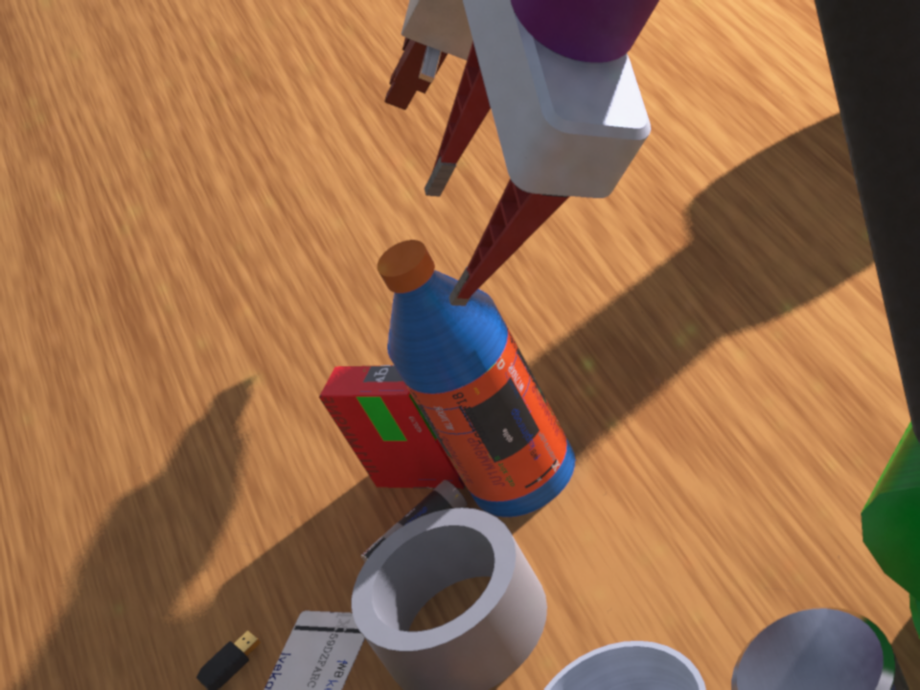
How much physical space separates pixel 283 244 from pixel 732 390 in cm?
45.4

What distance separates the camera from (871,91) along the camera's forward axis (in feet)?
2.146

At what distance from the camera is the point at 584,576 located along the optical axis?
105.4cm

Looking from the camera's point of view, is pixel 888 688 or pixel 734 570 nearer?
pixel 888 688

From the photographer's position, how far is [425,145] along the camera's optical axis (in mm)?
1454

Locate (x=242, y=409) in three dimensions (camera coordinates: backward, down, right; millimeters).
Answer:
(-1300, 46, -154)

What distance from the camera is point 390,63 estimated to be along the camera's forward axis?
1570mm

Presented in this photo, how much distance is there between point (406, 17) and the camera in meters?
1.145

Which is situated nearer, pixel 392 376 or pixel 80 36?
pixel 392 376

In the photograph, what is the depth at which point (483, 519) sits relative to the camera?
104.9 cm

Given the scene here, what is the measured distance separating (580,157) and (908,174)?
171 mm

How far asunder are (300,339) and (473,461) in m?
0.289

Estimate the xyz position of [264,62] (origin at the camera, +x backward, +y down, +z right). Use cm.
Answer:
(-166.4, -25.7, -17.8)

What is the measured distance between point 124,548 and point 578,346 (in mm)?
338

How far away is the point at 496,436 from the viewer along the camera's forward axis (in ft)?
3.504

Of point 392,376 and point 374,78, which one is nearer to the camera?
point 392,376

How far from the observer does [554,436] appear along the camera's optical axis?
1.099 m

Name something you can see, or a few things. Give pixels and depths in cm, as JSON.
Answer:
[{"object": "box", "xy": [386, 428], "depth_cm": 112.8}, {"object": "bottle", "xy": [473, 387], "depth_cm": 104.3}]
